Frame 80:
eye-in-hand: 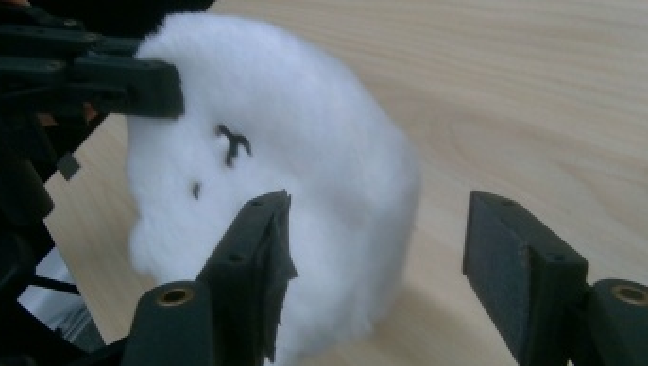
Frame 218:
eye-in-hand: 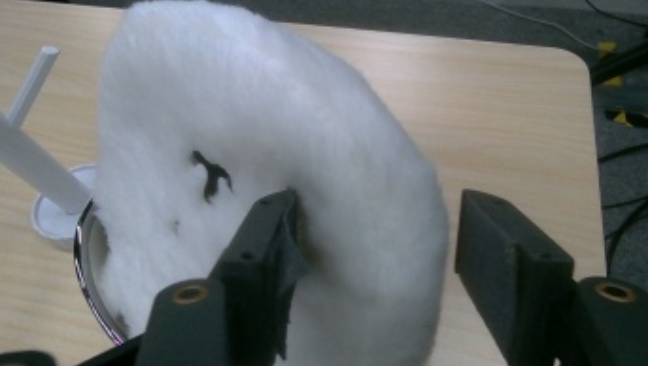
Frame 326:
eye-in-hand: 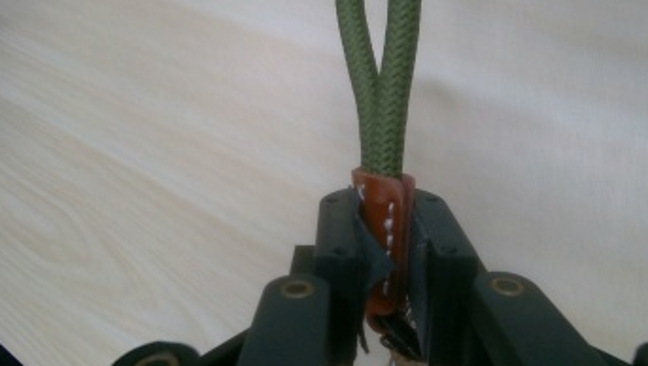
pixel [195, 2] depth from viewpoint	0.23 meters
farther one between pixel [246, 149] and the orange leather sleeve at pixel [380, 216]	pixel [246, 149]
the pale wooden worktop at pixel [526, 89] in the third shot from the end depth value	0.24 meters
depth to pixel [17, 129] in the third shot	0.26 meters
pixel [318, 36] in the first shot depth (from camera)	0.37 meters
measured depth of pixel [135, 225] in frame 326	0.21 meters
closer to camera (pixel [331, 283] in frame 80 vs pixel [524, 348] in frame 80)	pixel [524, 348] in frame 80
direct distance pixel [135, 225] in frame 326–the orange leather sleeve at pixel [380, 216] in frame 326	0.17 meters
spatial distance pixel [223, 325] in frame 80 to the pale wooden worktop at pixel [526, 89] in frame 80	0.24 meters
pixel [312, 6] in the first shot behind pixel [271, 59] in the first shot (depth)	0.24 meters
